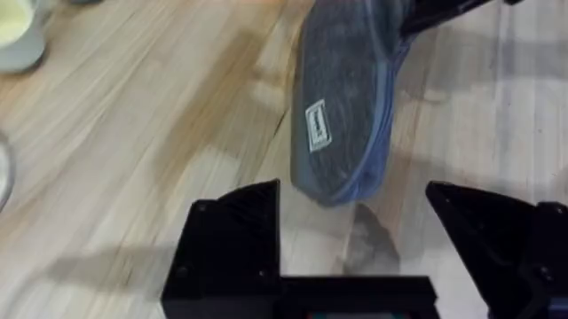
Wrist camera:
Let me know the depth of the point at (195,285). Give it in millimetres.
119
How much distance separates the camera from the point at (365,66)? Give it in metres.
0.240
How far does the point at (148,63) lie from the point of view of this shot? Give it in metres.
0.295
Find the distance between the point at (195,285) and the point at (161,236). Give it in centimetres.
13.9
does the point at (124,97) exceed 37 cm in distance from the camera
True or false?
false
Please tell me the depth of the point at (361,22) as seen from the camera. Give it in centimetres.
24.9
